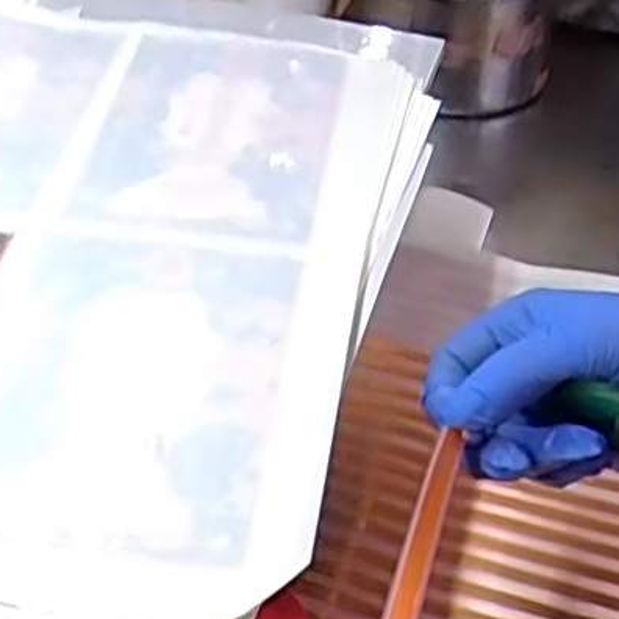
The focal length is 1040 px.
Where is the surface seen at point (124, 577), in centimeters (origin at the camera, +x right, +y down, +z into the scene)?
(-5.1, 7.3, 29.0)

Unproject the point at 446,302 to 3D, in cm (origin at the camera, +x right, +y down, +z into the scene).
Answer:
(7.4, -0.4, 55.7)

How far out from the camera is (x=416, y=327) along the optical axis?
1.777 ft

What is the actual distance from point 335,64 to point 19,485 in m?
0.253

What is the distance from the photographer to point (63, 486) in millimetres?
312

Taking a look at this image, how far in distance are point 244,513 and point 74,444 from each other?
0.058 meters

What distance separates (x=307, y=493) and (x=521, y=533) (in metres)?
0.169

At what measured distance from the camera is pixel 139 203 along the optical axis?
0.408 meters

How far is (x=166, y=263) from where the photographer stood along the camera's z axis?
38.3 centimetres

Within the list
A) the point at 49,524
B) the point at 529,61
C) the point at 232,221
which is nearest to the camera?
the point at 49,524

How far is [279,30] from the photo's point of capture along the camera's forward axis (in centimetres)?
50.0

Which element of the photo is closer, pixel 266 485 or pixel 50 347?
pixel 266 485

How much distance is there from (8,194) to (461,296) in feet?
0.831

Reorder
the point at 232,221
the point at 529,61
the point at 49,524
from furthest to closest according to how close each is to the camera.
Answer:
the point at 529,61 → the point at 232,221 → the point at 49,524

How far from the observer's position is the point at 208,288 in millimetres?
376

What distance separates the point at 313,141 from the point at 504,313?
11.7cm

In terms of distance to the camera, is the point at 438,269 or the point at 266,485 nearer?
the point at 266,485

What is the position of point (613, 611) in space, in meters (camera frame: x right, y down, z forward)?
(0.125, 0.124, 0.420)

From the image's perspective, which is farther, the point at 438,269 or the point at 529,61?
the point at 529,61

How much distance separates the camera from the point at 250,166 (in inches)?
16.47

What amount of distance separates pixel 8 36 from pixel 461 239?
257 millimetres

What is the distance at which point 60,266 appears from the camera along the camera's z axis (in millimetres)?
382

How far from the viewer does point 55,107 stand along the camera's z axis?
44.7 cm
